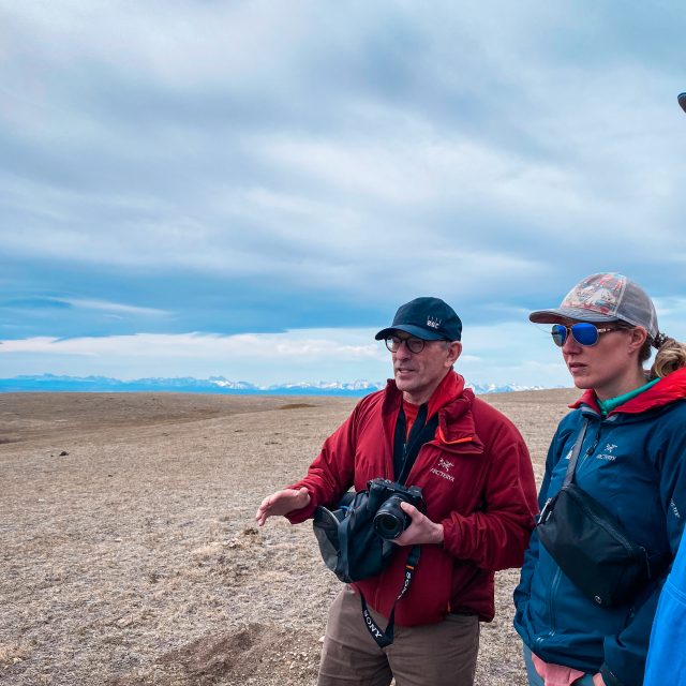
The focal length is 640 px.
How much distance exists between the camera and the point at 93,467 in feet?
50.3

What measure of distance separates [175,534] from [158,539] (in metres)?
0.26

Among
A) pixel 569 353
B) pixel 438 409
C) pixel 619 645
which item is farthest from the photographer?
pixel 438 409

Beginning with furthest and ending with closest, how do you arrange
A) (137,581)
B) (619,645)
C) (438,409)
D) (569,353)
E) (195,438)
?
1. (195,438)
2. (137,581)
3. (438,409)
4. (569,353)
5. (619,645)

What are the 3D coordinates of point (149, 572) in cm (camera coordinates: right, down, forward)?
(-224, 267, 740)

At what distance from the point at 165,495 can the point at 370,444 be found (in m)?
9.21

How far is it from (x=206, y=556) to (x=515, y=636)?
12.6 ft

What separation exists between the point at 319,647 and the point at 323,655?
7.65 ft

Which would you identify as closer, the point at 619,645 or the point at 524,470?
the point at 619,645

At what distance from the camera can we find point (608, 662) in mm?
2176

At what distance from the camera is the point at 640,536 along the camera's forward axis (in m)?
2.30

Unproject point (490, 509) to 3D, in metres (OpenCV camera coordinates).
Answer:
(0.73, 0.83, 3.16)

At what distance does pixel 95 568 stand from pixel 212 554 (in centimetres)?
136

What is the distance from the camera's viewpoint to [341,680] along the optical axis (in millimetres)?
3248

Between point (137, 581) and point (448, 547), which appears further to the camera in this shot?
point (137, 581)

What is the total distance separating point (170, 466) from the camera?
49.4 ft

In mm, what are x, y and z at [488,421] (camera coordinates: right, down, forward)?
(733, 397, 3217)

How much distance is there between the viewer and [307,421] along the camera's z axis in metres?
23.6

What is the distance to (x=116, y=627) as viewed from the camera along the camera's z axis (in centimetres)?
594

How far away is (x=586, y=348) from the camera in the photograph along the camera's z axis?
2.69 meters

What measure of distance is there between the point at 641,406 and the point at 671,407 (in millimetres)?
100

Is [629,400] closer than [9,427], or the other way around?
[629,400]

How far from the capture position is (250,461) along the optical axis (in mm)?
15203
